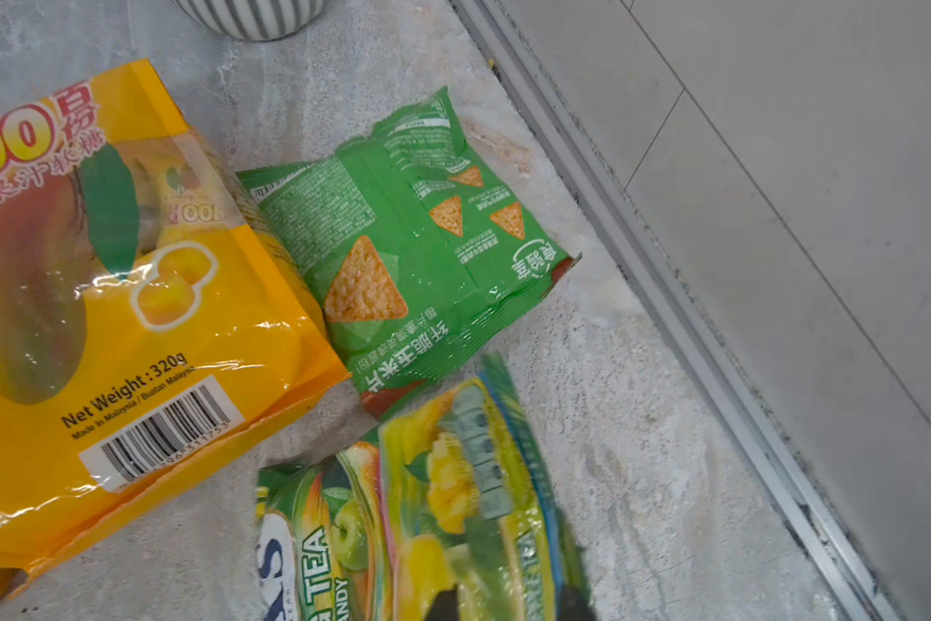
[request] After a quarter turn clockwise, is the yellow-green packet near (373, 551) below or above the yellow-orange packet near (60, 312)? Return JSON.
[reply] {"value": "below"}
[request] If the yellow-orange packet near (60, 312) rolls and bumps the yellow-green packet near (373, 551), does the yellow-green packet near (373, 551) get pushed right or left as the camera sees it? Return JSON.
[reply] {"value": "right"}
